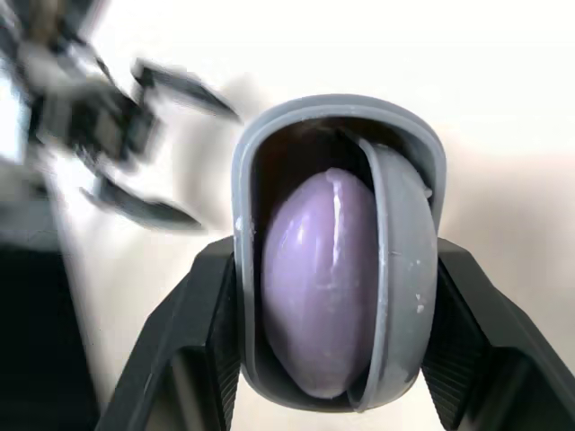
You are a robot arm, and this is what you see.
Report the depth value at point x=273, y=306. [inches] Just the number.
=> 2.5
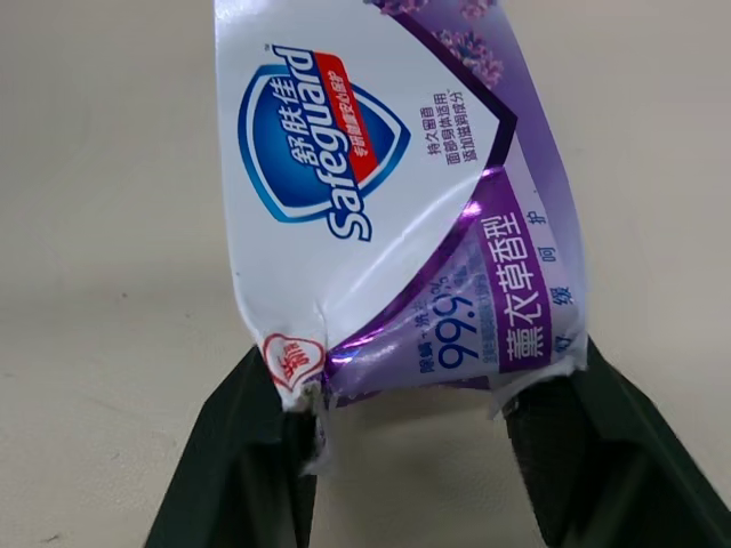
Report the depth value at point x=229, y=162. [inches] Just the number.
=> 3.3
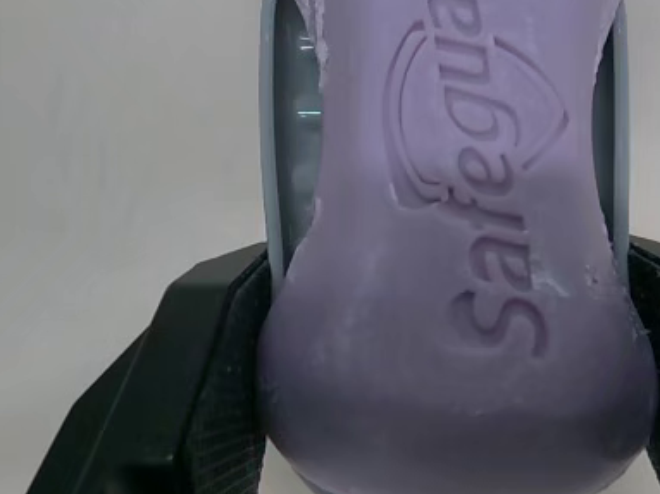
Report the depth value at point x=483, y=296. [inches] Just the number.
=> 2.8
